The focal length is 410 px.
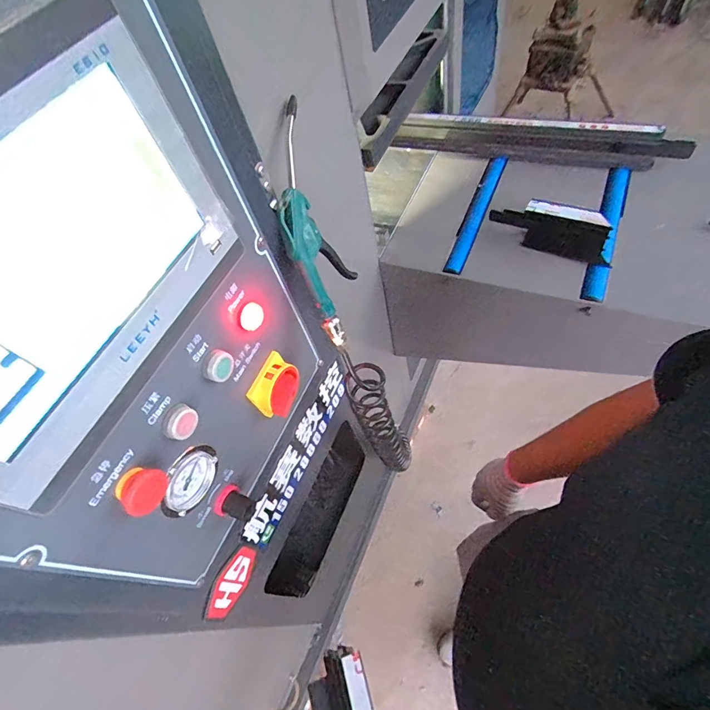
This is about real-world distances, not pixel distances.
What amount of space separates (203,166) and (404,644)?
4.834 feet

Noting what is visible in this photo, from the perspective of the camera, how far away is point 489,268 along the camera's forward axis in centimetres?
77.4

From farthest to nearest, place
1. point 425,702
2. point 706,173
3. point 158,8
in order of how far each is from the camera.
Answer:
1. point 425,702
2. point 706,173
3. point 158,8

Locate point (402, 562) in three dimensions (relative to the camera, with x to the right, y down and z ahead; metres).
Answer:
(0.164, 0.716, 1.415)

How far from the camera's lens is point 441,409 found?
5.421ft

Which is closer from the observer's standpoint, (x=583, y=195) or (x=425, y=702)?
(x=583, y=195)

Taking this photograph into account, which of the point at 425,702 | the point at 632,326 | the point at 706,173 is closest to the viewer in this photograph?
the point at 632,326

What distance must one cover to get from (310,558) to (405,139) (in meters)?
1.039

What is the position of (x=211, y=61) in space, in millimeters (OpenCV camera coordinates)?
(-115, -235, 329)

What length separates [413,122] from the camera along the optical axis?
0.974 m

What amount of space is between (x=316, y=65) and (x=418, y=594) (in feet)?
4.830

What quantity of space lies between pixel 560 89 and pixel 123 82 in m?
2.531

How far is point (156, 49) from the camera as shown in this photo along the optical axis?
0.895 ft

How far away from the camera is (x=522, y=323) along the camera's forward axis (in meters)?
0.836

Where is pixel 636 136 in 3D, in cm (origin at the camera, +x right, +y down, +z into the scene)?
(56.5, -43.9, 82.3)

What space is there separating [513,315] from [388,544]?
97.8 cm

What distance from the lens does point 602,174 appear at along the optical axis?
87.8 centimetres

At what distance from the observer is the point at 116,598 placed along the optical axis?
385 millimetres

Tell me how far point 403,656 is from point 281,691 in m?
0.411

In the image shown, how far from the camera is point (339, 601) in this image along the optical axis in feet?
3.916

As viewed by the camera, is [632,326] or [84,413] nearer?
[84,413]

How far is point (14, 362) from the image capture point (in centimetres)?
24.6

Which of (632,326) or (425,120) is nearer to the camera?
(632,326)
